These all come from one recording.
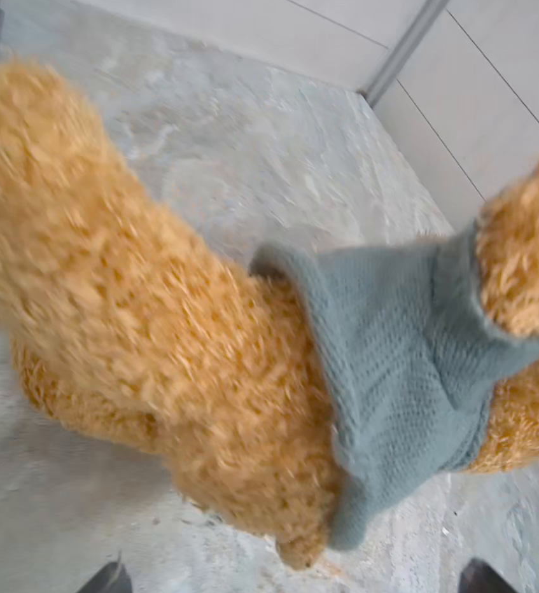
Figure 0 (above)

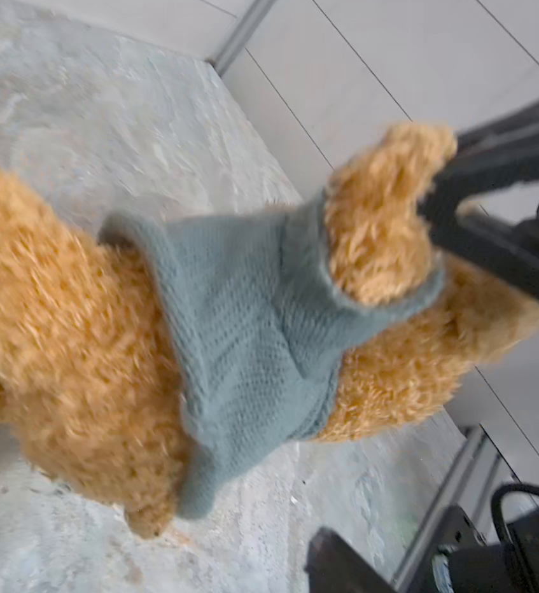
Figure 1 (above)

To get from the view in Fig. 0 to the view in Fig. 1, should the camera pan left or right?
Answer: Right.
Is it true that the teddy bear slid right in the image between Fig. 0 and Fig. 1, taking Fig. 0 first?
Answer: No.
